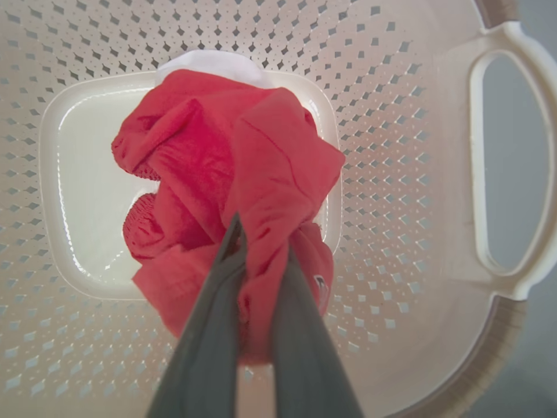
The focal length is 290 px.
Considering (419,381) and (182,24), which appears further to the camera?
(182,24)

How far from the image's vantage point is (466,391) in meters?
0.126

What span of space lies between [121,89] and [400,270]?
10.37 inches

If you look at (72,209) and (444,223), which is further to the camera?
(72,209)

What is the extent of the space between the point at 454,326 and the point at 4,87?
305 mm

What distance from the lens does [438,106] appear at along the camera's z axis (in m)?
0.164

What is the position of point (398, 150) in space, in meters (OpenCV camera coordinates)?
(0.082, -0.040, 0.199)

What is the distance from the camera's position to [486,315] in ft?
0.454

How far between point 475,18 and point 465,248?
0.366 feet

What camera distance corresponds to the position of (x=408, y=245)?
191 mm

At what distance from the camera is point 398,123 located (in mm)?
196

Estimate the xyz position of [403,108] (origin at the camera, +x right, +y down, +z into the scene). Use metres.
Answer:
(0.081, -0.066, 0.189)

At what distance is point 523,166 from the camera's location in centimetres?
30.7

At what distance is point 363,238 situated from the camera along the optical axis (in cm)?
23.5

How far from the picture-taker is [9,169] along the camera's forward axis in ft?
0.614

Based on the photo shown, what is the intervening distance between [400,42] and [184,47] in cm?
15.0
